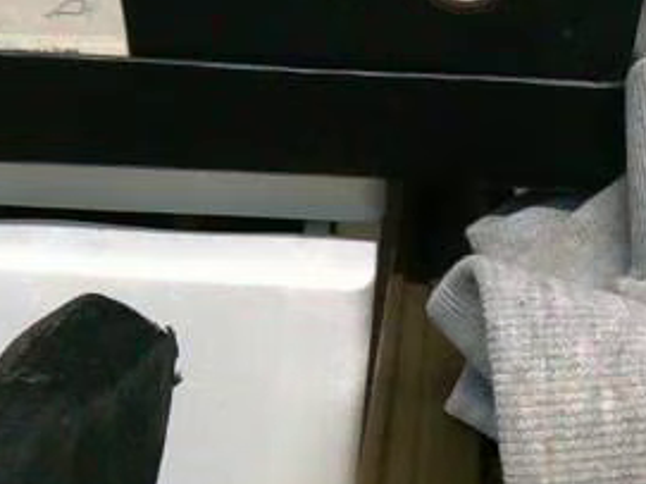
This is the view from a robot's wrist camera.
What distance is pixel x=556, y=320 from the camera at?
about 6.0 in

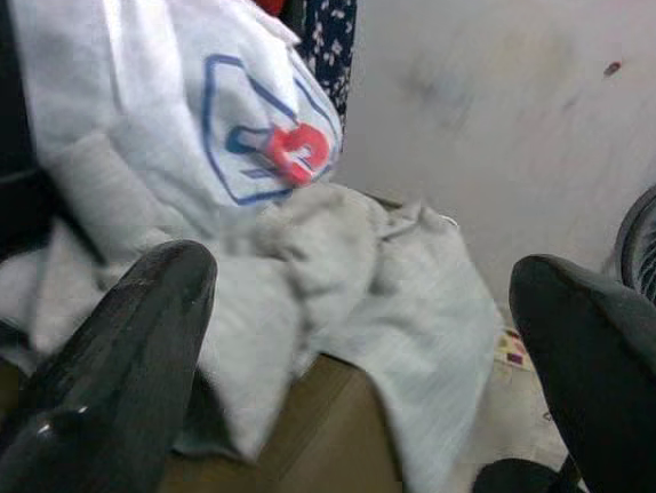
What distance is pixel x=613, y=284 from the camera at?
about 3.2 in

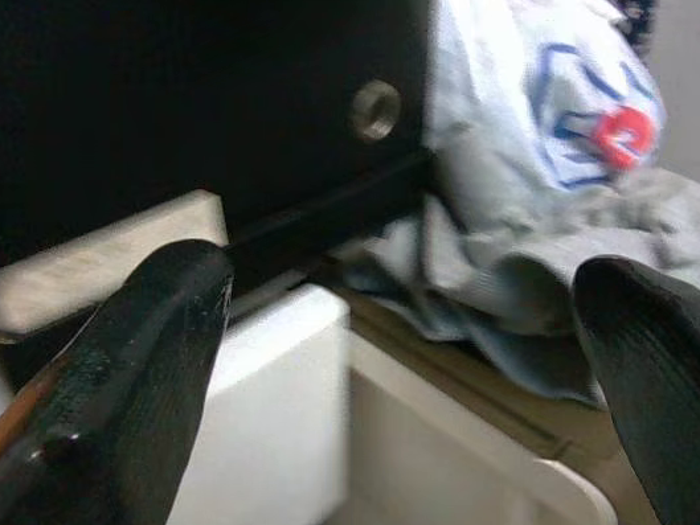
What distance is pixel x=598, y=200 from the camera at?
about 11.5 in

